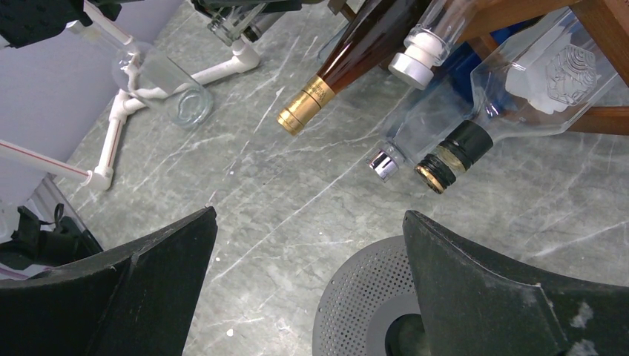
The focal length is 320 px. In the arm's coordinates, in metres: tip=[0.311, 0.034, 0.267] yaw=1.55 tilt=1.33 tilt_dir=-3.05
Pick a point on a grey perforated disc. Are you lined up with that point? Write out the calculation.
Grey perforated disc: at (368, 298)
Where the gripper would land if lowered straight down: (397, 273)
Error right in the image: about -0.032 m
Error up in the image: about -0.021 m
Image right, in the arm's axes = (cos(yaw), sin(yaw)) = (cos(1.55), sin(1.55)) = (0.021, 1.000)
Image up, in the arm's axes = (-sin(yaw), cos(yaw)) = (-1.000, 0.021)
Move = error right * image right + error up * image up = -0.032 * (0.021, 1.000) + (-0.021) * (-1.000, 0.021) = (0.020, -0.032) m
Target = tip + move = (0.311, 0.034) + (0.020, -0.032) = (0.331, 0.002) m
Length of the move = sqrt(0.020^2 + (-0.032)^2) = 0.038 m
Lined up (within 0.02 m)? 0.038 >= 0.02, so no
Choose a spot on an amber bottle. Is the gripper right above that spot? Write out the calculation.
Amber bottle: at (387, 18)
Where the gripper would land if lowered straight down: (397, 273)
Error right in the image: about 0.033 m (measured parallel to the ground, though from here the point appears left of the landing spot)
Error up in the image: about 0.223 m
Image right, in the arm's axes = (cos(yaw), sin(yaw)) = (cos(1.55), sin(1.55)) = (0.021, 1.000)
Image up, in the arm's axes = (-sin(yaw), cos(yaw)) = (-1.000, 0.021)
Move = error right * image right + error up * image up = 0.033 * (0.021, 1.000) + 0.223 * (-1.000, 0.021) = (-0.222, 0.038) m
Target = tip + move = (0.311, 0.034) + (-0.222, 0.038) = (0.089, 0.072) m
Length of the move = sqrt((-0.222)^2 + 0.038^2) = 0.225 m
Lined up (within 0.02 m)? 0.225 >= 0.02, so no
